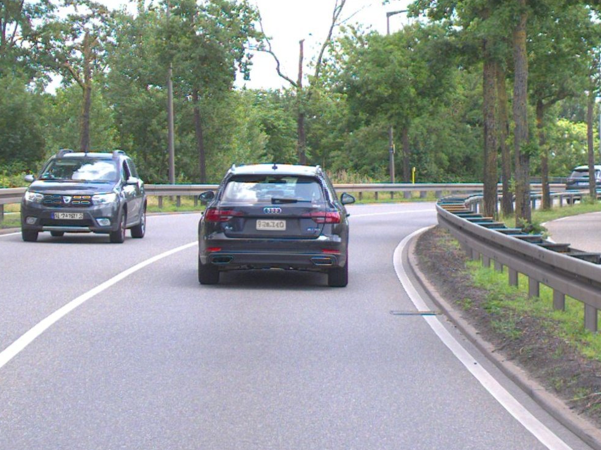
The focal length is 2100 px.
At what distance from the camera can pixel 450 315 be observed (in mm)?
21017

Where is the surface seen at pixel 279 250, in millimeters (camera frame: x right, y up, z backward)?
(-235, -284, -23402)

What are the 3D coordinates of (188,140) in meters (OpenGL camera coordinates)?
(-4.26, 3.20, -79.53)

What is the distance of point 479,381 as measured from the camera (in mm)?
14928

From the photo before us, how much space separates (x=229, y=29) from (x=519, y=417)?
171 feet

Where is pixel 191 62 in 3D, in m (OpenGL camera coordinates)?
(-3.51, 5.21, -67.69)

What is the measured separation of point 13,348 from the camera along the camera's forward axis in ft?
54.9

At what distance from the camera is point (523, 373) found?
15.0 meters

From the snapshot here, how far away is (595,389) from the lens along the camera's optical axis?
43.3ft

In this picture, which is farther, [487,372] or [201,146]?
[201,146]

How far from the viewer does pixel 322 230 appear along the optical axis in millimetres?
23615

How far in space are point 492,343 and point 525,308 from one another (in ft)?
7.40

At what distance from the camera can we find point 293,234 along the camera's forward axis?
2349cm

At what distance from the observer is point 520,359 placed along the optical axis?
16036mm

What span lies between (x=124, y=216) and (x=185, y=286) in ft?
36.2

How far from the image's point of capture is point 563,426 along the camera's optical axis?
1245 centimetres

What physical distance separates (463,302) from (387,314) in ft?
4.25

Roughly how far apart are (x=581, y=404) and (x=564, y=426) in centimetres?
49

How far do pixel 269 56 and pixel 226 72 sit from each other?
8.31ft
